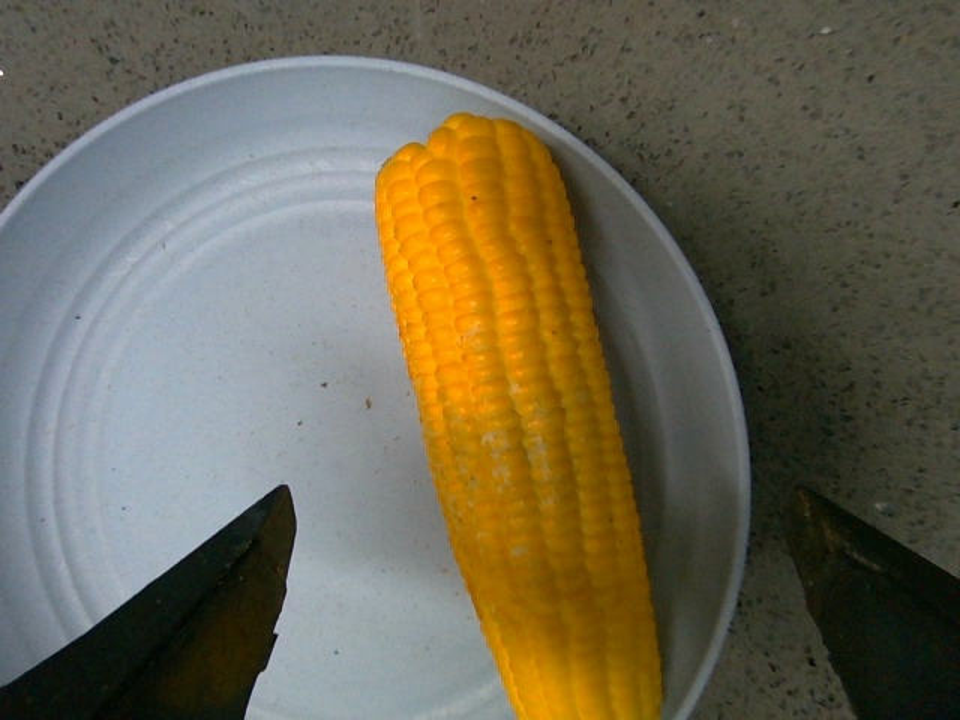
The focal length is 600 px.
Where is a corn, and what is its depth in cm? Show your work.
Position in the image: (488, 288)
Opposite edges: (426, 446), (611, 403)
Apparent span = √((611 − 426)² + (446 − 403)²) = 190 px
Actual span ≈ 4.3 cm
Distance from the camera = focal length × actual span / apparent span = 600 × 4.3 / 190 = 13.6 cm
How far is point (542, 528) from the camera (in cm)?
12.5
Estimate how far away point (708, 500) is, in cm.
14.7
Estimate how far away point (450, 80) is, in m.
0.151
